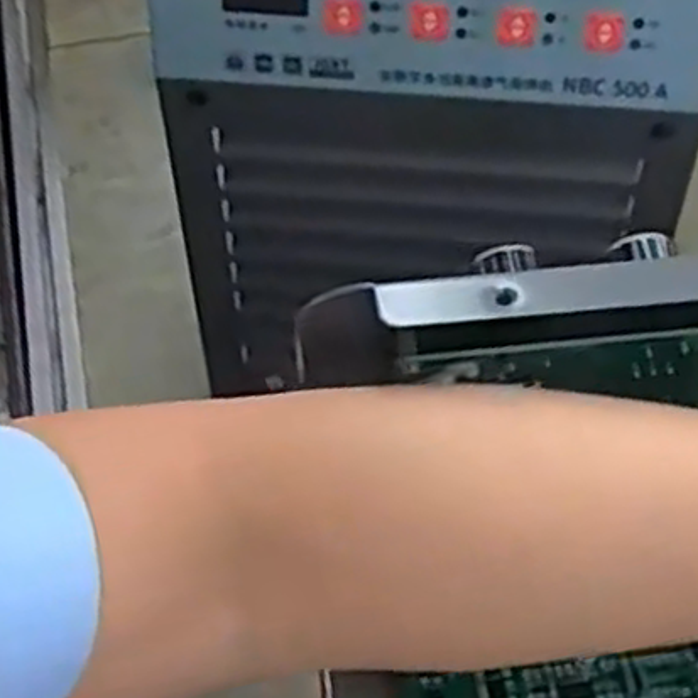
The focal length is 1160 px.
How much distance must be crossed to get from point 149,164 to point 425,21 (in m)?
0.546

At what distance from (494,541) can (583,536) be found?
0.022 m

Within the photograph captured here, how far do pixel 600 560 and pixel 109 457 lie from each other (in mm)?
121

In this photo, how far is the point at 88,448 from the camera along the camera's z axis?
28.2 cm

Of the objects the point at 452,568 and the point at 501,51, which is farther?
the point at 501,51

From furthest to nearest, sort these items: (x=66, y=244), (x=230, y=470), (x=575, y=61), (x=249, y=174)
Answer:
(x=66, y=244)
(x=249, y=174)
(x=575, y=61)
(x=230, y=470)

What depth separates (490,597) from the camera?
0.286 meters

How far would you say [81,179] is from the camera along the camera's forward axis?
1029 mm

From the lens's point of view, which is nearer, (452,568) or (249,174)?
(452,568)

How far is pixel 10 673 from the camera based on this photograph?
25.3cm

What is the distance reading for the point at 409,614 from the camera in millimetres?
288

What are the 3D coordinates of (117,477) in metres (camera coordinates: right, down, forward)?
(-0.055, 0.030, 0.276)

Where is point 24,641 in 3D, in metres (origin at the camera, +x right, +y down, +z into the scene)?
(-0.070, 0.063, 0.251)

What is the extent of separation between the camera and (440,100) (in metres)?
0.548

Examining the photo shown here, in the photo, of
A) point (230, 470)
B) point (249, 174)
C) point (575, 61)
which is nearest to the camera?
point (230, 470)

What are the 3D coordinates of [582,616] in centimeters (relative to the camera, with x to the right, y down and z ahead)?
(5.9, 6.8, 29.1)

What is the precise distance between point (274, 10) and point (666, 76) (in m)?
0.180

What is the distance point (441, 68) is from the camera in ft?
1.762

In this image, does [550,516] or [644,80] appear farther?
[644,80]

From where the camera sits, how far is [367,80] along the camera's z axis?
545mm

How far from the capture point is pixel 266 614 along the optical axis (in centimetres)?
28.3

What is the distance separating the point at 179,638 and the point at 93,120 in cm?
89.5

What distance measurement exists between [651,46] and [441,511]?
31.8 centimetres
